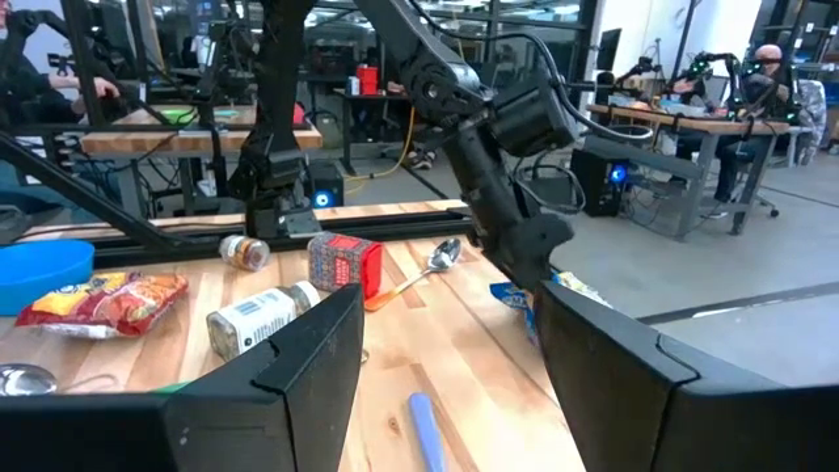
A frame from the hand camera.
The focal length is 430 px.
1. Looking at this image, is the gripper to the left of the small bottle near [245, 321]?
no
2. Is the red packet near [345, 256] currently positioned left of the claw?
yes
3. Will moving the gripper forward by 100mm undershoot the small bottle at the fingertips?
yes
